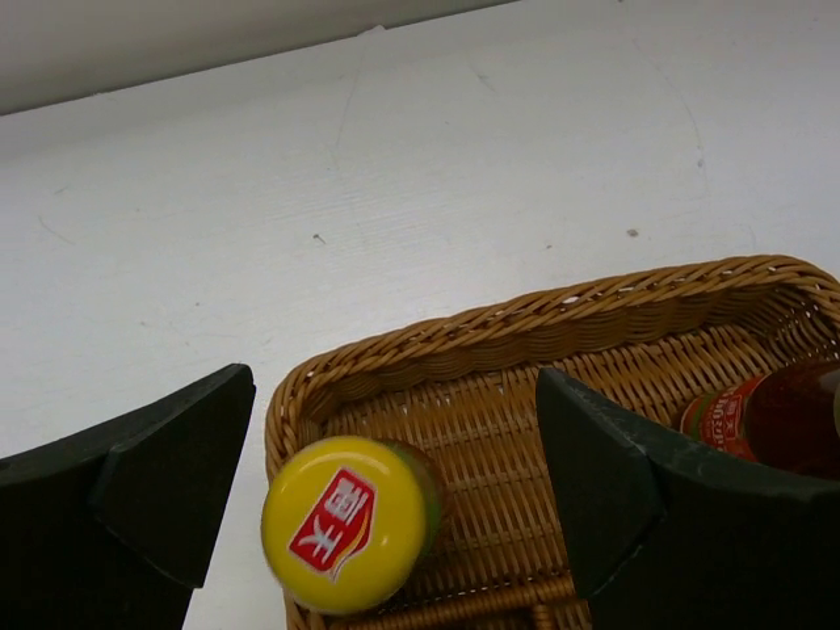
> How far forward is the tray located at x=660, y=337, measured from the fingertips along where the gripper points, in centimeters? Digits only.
10.0
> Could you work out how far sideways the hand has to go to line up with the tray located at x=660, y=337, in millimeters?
150 to the right
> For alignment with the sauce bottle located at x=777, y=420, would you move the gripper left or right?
right
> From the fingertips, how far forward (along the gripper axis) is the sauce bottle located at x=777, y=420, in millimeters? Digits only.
11
